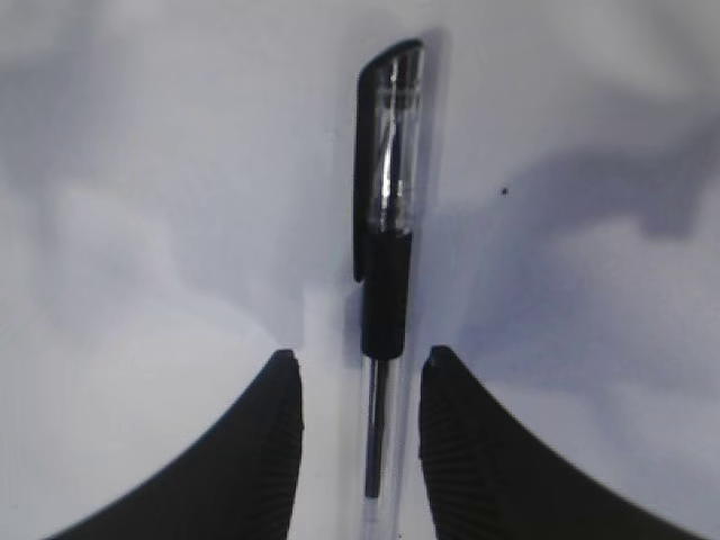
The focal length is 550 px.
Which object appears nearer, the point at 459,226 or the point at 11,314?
the point at 459,226

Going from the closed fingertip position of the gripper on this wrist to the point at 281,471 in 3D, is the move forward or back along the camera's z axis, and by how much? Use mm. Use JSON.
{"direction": "back", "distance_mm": 27}

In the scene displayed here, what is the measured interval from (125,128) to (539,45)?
89mm

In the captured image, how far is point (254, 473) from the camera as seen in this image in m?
0.074

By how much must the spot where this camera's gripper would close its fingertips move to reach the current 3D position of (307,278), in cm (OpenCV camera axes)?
(-1.2, -1.8, 1.0)

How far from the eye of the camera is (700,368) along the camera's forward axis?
0.417ft

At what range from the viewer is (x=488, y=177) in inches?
4.63

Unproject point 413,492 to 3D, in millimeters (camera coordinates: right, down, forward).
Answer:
(14, 66, 150)

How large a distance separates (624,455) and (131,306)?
0.422ft

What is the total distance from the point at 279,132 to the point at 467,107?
40mm

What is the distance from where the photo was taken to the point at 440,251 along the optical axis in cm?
12.5

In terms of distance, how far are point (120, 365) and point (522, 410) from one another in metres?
0.104

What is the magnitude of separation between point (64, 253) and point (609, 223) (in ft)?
0.417

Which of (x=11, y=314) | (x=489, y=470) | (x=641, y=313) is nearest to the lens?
(x=489, y=470)

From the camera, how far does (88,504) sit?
168mm

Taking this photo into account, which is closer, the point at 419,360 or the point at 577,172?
the point at 577,172

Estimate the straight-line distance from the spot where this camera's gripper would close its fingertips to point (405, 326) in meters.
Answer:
0.015

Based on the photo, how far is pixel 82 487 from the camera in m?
0.165

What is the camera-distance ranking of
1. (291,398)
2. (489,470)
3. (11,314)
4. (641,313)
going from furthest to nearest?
(11,314)
(641,313)
(291,398)
(489,470)

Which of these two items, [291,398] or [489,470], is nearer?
[489,470]

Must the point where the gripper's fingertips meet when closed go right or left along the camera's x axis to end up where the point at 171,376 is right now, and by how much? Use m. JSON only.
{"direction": "left", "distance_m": 0.049}

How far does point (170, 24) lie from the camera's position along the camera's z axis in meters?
0.114

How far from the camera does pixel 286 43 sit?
0.368 feet

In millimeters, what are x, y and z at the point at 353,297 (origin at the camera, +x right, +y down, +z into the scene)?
(-2, 12, 131)

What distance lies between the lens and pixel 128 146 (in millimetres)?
125

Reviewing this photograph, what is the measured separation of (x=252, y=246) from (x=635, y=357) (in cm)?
9.2

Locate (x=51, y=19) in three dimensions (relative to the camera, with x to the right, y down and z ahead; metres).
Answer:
(-0.065, -0.048, 0.117)
